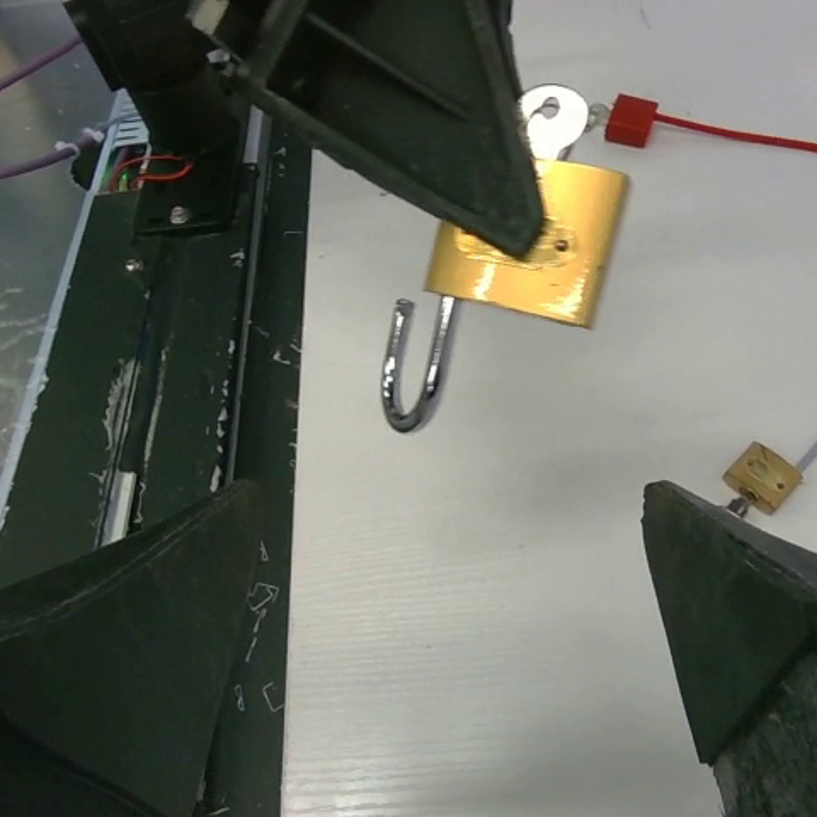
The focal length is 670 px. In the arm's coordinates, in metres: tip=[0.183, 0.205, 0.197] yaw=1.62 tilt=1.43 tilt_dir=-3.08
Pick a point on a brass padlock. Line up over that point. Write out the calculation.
Brass padlock: pixel (763, 477)
Going straight down, the gripper lands at: (481, 671)
Offset right in the picture ~ 0.145 m
Offset up in the picture ~ 0.090 m
Picture right, in the arm's axes = (cos(yaw), sin(yaw)) = (cos(1.62), sin(1.62)) = (-0.049, 0.999)
Picture up, in the arm's axes = (-sin(yaw), cos(yaw)) = (-0.999, -0.049)
Move = offset right * picture right + offset up * picture up = 0.145 * (-0.049, 0.999) + 0.090 * (-0.999, -0.049) = (-0.097, 0.140) m
New position = tip + move = (0.183, 0.205) + (-0.097, 0.140) = (0.086, 0.345) m
Distance to move = sqrt((-0.097)**2 + 0.140**2) = 0.170 m
Lined up already (within 0.02 m)? 0.170 >= 0.02, so no
